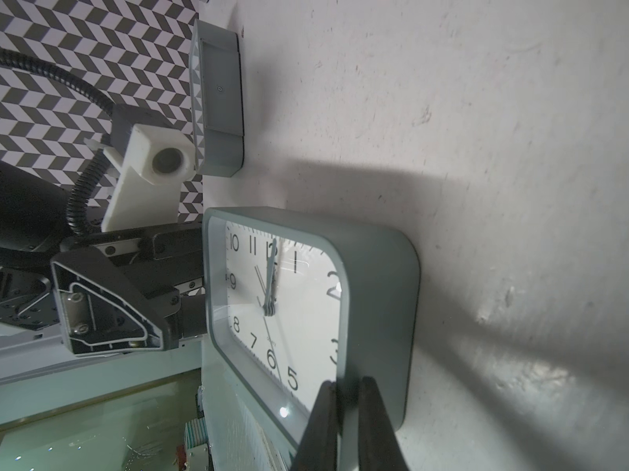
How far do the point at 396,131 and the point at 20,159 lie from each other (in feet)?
2.440

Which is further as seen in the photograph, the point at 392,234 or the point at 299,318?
the point at 299,318

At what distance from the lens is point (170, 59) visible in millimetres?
593

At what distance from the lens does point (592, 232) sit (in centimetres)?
6.4

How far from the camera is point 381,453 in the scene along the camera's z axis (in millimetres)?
61

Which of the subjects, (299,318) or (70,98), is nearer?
(299,318)

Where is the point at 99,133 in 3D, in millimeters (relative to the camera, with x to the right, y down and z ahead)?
(-451, -200, 576)

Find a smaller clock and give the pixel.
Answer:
(219, 103)

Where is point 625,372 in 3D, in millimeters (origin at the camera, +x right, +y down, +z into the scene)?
(74, 30, 59)

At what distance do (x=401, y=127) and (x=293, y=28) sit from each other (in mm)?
133

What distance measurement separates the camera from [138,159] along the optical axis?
18.0cm

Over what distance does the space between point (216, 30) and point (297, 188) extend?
0.704ft

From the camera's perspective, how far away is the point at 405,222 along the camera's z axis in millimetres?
112

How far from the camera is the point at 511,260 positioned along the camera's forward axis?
7.9 centimetres

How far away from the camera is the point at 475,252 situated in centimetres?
8.8

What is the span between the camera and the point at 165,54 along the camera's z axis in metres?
0.587

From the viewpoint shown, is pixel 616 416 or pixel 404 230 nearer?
pixel 616 416

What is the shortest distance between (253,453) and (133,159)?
0.306 meters
